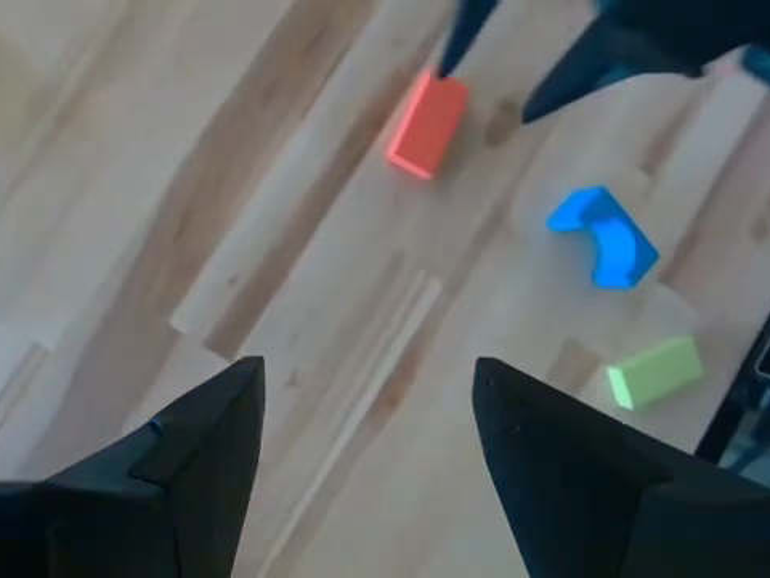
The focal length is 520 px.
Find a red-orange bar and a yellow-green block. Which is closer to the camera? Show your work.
Red-orange bar: pixel (429, 127), depth ≈ 31.2 cm
Yellow-green block: pixel (660, 370), depth ≈ 34.8 cm
Depths: 31.2 < 34.8
Closer: red-orange bar
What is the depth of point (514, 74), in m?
0.336
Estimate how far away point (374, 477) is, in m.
0.322
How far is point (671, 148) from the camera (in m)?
0.357
